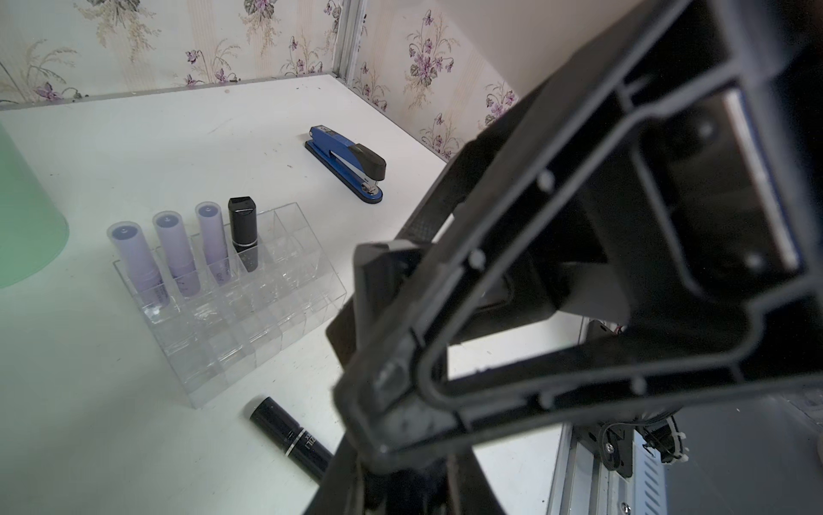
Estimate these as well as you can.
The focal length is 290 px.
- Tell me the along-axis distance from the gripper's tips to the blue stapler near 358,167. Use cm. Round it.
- 38 cm or so.
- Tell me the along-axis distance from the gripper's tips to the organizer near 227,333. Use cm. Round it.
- 15 cm or so.
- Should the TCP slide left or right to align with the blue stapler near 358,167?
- The blue stapler near 358,167? left.
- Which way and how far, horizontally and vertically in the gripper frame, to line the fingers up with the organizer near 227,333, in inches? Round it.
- Move 7 in left and 4 in down.
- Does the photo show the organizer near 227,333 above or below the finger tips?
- The organizer near 227,333 appears above the finger tips in the photo.
